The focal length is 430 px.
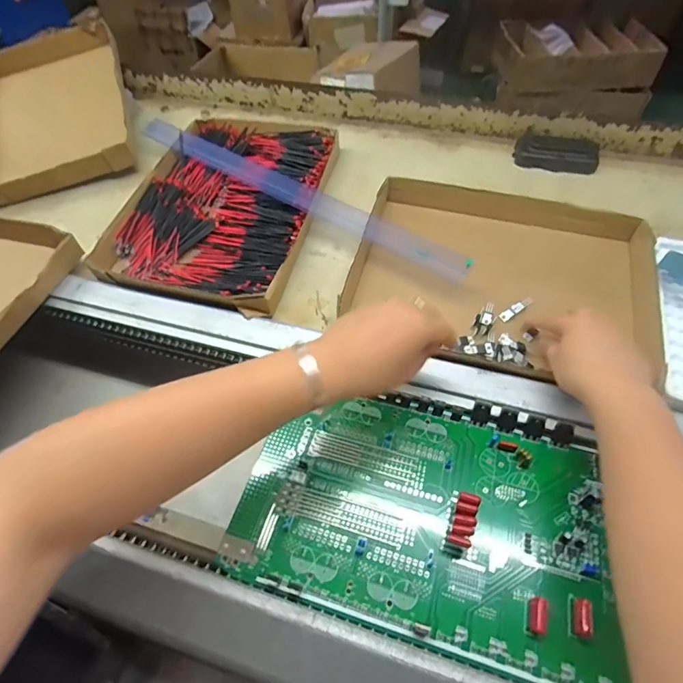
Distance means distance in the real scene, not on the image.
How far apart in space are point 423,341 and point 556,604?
0.698 feet

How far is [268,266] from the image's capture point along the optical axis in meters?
0.51

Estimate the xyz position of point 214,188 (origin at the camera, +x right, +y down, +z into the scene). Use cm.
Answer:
(-17.2, -20.8, 58.4)

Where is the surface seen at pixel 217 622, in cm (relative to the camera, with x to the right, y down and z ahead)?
(-8.8, 19.9, 30.4)

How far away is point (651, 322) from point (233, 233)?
0.47 meters

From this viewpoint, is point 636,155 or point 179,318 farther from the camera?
point 636,155

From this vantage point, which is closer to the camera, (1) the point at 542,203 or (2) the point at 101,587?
(2) the point at 101,587

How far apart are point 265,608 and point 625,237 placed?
0.52 m

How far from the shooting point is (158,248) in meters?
0.53

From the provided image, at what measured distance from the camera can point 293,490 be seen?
364mm

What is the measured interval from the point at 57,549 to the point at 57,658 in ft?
0.58

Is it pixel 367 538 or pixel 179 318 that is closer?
pixel 367 538

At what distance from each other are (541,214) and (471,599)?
0.42 metres

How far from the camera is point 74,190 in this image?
0.64m

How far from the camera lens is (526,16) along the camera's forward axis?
7.275 ft

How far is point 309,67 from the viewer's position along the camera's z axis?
1299 mm

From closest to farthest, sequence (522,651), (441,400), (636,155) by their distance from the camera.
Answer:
(522,651) < (441,400) < (636,155)

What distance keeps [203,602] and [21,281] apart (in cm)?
43.1

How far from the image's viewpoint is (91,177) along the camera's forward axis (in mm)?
634

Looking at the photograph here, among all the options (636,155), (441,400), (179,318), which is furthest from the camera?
(636,155)

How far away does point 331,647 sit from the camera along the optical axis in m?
0.29

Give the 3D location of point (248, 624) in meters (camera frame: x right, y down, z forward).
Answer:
(-0.065, 0.200, 0.303)

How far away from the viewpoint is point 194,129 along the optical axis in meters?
0.65
